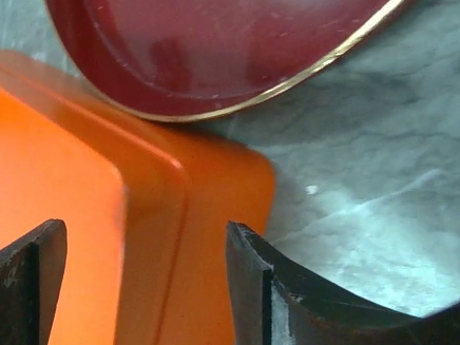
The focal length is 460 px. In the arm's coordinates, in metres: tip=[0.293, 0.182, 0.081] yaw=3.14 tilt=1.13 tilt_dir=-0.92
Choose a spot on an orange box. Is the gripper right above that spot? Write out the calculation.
Orange box: pixel (41, 155)
Where the gripper would land: (154, 230)
Offset right in the picture ≈ -0.071 m
Offset up in the picture ≈ 0.024 m
Picture right, in the arm's axes = (cos(yaw), sin(yaw)) = (cos(3.14), sin(3.14)) = (-1.000, 0.002)
Picture up, in the arm's axes = (-sin(yaw), cos(yaw)) = (-0.002, -1.000)
Move = offset right × picture right + offset up × picture up = -0.071 × (-1.000, 0.002) + 0.024 × (-0.002, -1.000) = (0.071, -0.024) m
Goal = tip + move = (0.293, 0.182) + (0.071, -0.024) = (0.364, 0.158) m
Distance to move = √(0.071² + (-0.024)²) = 0.075 m
Lined up (within 0.02 m)? 0.075 ≥ 0.02, so no
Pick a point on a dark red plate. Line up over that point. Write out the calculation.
Dark red plate: pixel (196, 29)
Where the gripper would land: (154, 230)
Offset right in the picture ≈ -0.046 m, ignoring height (the point only appears right of the landing spot because of the viewpoint)
Offset up in the picture ≈ 0.083 m
Picture right, in the arm's axes = (cos(yaw), sin(yaw)) = (cos(3.14), sin(3.14)) = (-1.000, 0.002)
Picture up, in the arm's axes = (-sin(yaw), cos(yaw)) = (-0.002, -1.000)
Move = offset right × picture right + offset up × picture up = -0.046 × (-1.000, 0.002) + 0.083 × (-0.002, -1.000) = (0.046, -0.083) m
Goal = tip + move = (0.293, 0.182) + (0.046, -0.083) = (0.339, 0.099) m
Distance to move = √(0.046² + (-0.083)²) = 0.095 m
Lined up to begin with (within 0.02 m)? 0.095 ≥ 0.02, so no
